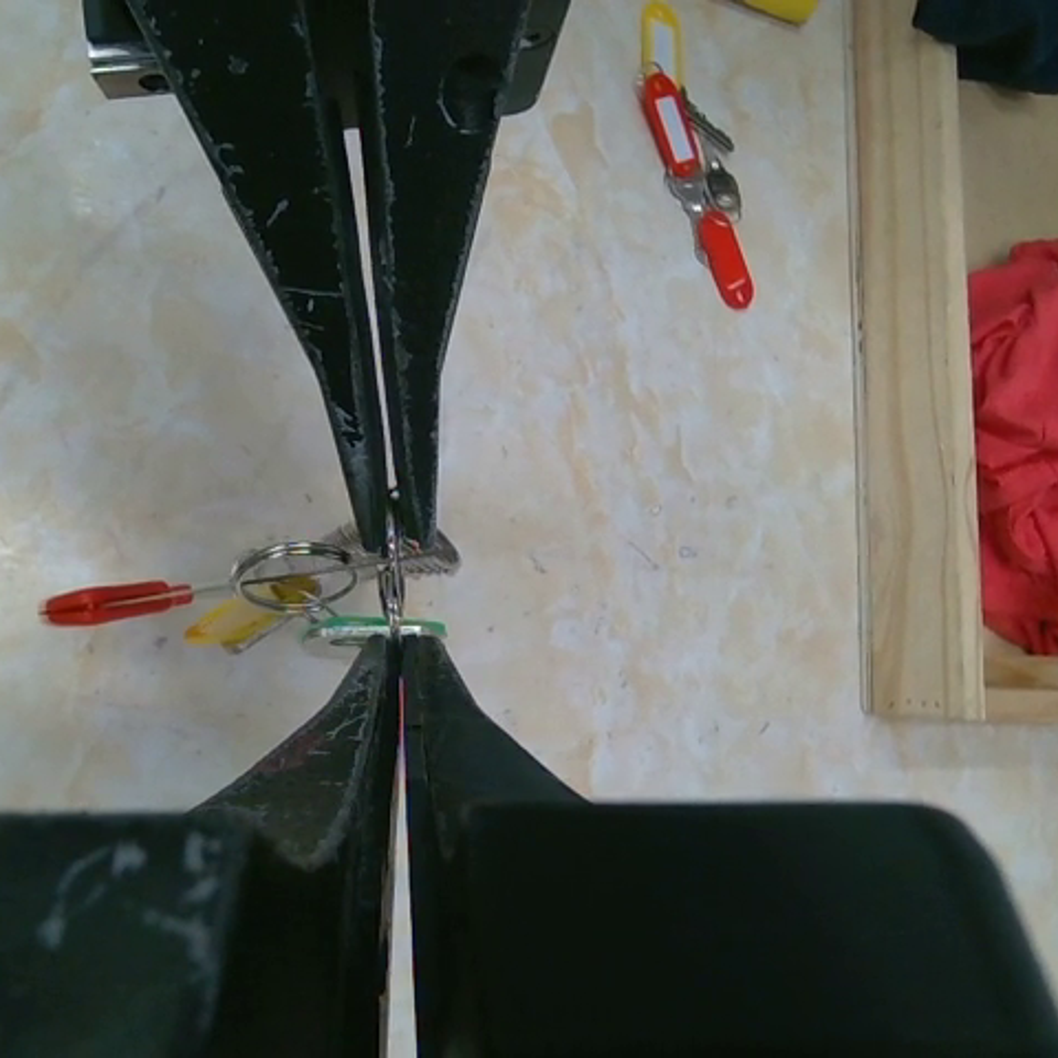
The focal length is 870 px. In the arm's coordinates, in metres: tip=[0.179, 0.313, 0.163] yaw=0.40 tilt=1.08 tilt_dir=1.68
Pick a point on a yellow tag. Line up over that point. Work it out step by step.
Yellow tag: pixel (662, 38)
Going straight down, the gripper lands at: (187, 652)
Gap right in the image ~ 0.206 m
Gap up in the image ~ 0.290 m
Image right, in the arm's axes = (cos(yaw), sin(yaw)) = (cos(0.40), sin(0.40)) = (0.921, 0.389)
Image up, in the arm's axes = (-sin(yaw), cos(yaw)) = (-0.389, 0.921)
Move = gap right * image right + gap up * image up = 0.206 * (0.921, 0.389) + 0.290 * (-0.389, 0.921) = (0.077, 0.347) m
Goal = tip + move = (0.179, 0.313) + (0.077, 0.347) = (0.256, 0.660) m
Length of the move = sqrt(0.077**2 + 0.347**2) = 0.355 m
Lined up before the move (within 0.02 m)? 0.355 >= 0.02, so no
